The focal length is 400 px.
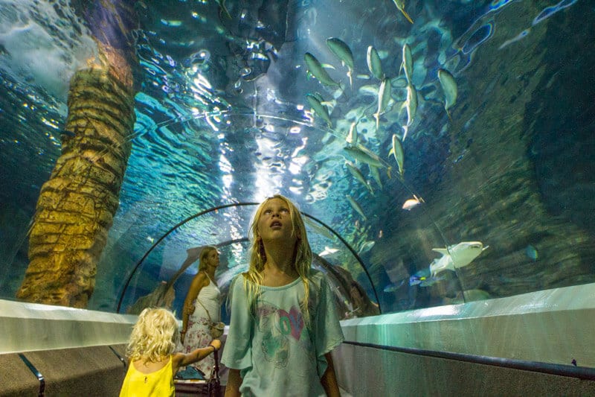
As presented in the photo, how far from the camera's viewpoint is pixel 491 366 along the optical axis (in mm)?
2016

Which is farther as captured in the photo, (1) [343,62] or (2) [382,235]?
(2) [382,235]

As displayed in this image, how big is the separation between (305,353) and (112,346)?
16.2ft

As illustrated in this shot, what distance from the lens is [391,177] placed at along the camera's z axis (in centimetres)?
650

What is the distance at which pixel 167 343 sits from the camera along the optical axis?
10.0ft

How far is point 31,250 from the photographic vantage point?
548cm

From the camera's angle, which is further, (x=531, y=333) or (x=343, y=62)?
(x=343, y=62)

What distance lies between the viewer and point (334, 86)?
536cm

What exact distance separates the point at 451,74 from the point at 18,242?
5.79 m

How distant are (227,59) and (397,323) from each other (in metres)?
3.68

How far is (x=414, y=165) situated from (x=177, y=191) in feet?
16.5

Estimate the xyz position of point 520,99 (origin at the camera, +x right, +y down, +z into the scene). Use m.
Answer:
(2.35, -1.04, 4.23)

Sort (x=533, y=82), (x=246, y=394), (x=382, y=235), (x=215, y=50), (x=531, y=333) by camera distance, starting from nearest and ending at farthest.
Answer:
(x=246, y=394), (x=531, y=333), (x=533, y=82), (x=215, y=50), (x=382, y=235)

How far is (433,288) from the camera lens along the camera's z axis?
6.45 m

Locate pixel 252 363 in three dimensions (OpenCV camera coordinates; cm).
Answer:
(-21, 77, 187)

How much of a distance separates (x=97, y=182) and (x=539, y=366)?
6166 mm

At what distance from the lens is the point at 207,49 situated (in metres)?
4.79

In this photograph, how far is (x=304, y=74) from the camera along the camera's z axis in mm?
5266

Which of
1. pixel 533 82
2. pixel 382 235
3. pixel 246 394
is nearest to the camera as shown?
pixel 246 394

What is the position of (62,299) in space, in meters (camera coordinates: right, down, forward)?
(-3.49, 1.49, 5.94)

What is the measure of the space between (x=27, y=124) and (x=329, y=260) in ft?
25.1

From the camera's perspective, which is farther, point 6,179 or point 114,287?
point 114,287

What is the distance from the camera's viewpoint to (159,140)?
682cm
